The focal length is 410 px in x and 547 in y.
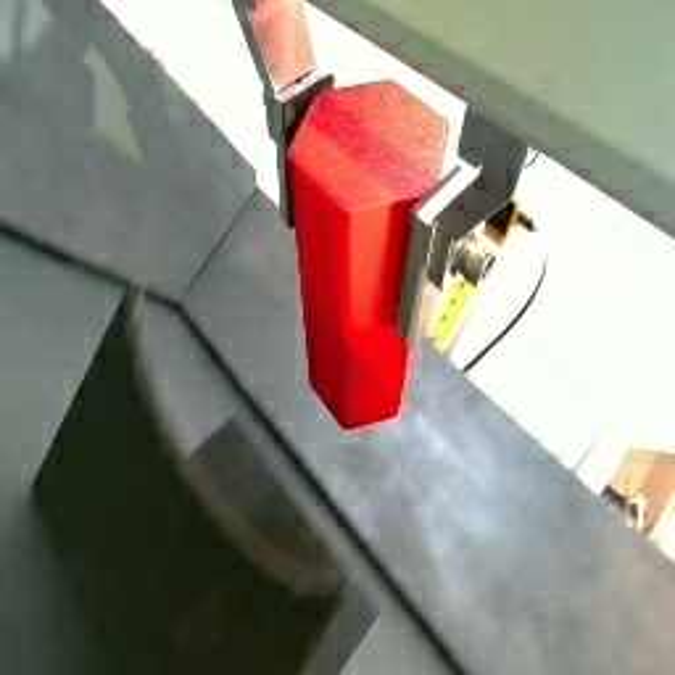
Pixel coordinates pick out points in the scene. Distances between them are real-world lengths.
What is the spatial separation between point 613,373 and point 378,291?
1.513 ft

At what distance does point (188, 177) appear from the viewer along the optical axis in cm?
48.1

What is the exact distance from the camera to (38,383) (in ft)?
0.71

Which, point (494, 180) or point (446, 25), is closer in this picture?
point (446, 25)

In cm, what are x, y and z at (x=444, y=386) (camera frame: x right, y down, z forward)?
(12.2, 3.7, 43.8)

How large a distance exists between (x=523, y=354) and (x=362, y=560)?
1.029 ft

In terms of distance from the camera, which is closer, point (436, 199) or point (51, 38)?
point (436, 199)

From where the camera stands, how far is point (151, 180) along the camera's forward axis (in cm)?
43.1

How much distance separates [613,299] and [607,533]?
225 mm

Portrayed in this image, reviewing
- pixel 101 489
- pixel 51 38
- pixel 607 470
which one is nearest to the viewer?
pixel 101 489

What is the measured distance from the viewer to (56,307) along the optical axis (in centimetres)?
28.8

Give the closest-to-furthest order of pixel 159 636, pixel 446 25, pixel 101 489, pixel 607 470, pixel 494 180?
pixel 446 25 → pixel 494 180 → pixel 159 636 → pixel 101 489 → pixel 607 470

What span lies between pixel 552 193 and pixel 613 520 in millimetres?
316

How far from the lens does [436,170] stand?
116 mm

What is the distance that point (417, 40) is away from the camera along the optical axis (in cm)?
7.6

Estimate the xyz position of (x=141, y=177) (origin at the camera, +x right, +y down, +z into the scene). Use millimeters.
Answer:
(-193, -125, 420)

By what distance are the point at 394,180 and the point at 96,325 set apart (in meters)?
0.28

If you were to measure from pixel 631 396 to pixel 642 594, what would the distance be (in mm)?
175

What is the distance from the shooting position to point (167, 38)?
33.52 inches

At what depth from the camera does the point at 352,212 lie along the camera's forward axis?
10.7cm

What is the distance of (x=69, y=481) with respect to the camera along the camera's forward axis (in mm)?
160

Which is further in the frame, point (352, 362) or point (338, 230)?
point (352, 362)

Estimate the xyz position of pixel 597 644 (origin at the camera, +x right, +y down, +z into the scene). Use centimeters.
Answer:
(20.4, 17.4, 31.2)
